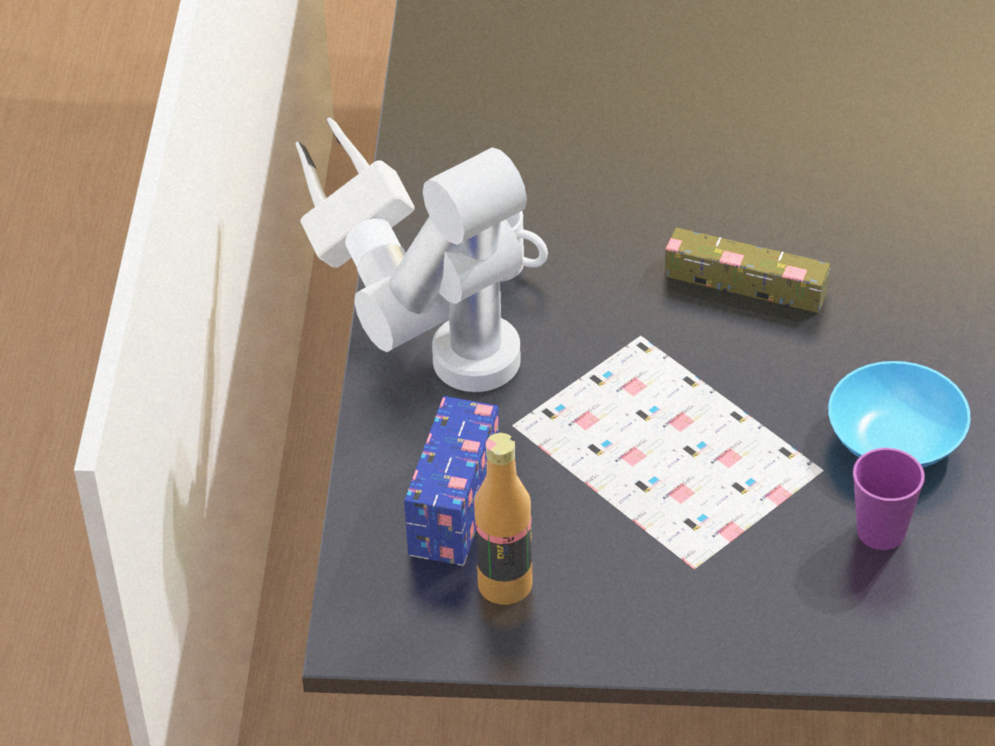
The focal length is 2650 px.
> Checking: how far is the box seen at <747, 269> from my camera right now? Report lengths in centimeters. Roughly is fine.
319 cm
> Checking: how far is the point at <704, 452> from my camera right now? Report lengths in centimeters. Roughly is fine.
305 cm
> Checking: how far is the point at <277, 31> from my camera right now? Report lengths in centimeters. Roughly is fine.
374 cm
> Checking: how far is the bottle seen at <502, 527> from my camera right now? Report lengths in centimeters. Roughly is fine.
281 cm
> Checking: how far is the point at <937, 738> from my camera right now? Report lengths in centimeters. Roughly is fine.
354 cm
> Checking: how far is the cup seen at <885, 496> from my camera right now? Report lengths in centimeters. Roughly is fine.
296 cm
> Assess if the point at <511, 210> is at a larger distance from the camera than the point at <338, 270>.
No
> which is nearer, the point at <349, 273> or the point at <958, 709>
The point at <958, 709>
